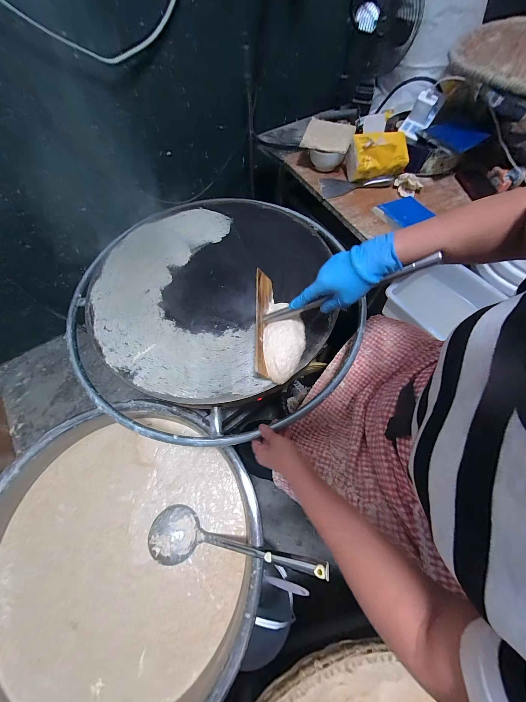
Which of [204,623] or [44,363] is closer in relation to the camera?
[204,623]

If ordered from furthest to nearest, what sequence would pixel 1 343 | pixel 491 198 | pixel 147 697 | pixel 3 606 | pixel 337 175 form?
pixel 1 343 > pixel 337 175 > pixel 3 606 > pixel 147 697 > pixel 491 198

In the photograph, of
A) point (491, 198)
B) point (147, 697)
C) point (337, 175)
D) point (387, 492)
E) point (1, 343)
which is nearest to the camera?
point (491, 198)

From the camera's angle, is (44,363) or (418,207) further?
(44,363)

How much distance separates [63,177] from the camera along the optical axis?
0.752 m

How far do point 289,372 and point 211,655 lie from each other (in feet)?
1.816

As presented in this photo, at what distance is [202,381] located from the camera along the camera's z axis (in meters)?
0.460

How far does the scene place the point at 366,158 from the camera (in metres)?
0.680

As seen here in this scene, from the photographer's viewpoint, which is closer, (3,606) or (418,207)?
(3,606)

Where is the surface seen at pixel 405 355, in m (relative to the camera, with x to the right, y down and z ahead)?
(0.311, 0.010, 0.521)

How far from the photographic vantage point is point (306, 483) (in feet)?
1.189

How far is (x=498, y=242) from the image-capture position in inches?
12.06

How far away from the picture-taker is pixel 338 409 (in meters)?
0.562

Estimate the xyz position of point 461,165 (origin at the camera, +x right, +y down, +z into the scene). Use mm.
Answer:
(609, -569, 736)

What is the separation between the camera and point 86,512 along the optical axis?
1.806 ft

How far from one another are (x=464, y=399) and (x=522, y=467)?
0.067 meters

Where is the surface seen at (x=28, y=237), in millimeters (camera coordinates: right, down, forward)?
(-800, -387, 816)

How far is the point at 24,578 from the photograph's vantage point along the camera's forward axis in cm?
49.7

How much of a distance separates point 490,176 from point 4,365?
77.02 inches

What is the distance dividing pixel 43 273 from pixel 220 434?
1.001m

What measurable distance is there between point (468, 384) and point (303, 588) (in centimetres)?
68.2

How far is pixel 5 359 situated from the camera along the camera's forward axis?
3.490ft

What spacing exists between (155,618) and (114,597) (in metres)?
0.093
